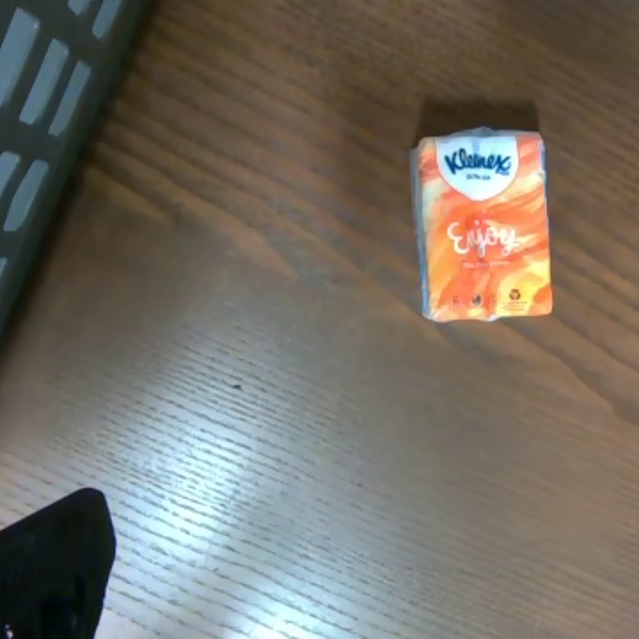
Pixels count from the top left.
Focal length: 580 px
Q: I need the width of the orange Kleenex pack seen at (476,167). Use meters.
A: Maybe 0.053 meters.
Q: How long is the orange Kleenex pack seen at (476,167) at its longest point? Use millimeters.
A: 75 millimeters end to end.
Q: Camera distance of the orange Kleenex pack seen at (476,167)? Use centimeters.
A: 22.9 centimeters, roughly.
